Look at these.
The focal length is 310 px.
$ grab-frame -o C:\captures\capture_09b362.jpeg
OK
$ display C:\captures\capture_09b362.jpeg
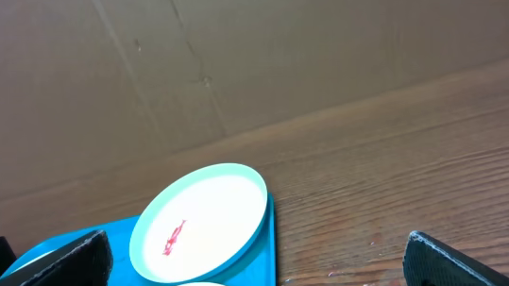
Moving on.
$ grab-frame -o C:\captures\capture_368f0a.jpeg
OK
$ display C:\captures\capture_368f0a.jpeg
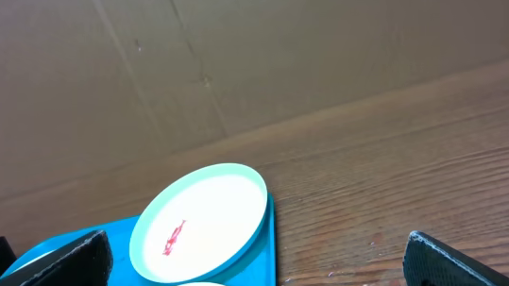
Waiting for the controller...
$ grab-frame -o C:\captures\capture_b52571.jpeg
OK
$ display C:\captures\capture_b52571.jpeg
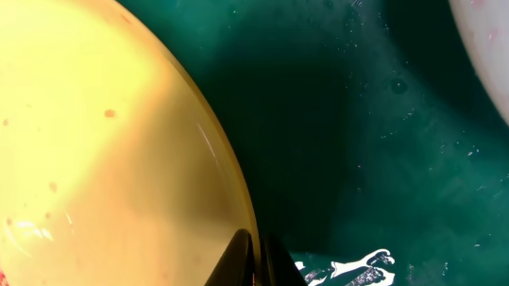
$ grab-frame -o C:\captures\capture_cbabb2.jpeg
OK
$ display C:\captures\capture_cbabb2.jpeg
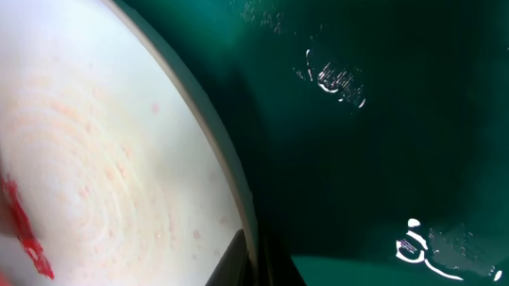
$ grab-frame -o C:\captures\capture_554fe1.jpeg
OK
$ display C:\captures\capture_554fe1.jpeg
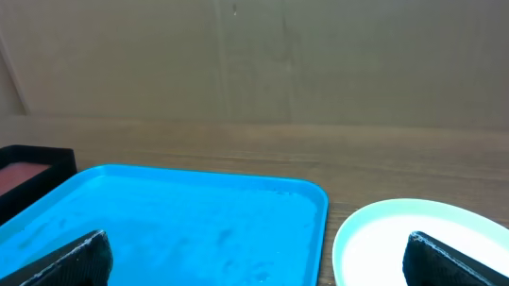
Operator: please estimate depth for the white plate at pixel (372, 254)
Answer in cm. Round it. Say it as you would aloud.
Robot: Thirty-one centimetres.
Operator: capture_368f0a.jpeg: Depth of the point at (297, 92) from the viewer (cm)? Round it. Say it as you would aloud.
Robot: Sixty-one centimetres.
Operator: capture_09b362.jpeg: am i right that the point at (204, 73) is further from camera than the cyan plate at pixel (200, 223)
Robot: Yes.
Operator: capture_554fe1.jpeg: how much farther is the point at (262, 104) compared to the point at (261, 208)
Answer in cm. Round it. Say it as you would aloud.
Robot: Twenty-six centimetres.
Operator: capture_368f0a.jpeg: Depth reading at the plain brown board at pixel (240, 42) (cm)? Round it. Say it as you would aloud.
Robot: Fifty-eight centimetres.
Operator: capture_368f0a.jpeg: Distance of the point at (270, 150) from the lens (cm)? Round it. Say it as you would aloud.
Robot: Fifty-four centimetres.
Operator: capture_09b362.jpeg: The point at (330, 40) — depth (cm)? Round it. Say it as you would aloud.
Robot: Fifty-six centimetres.
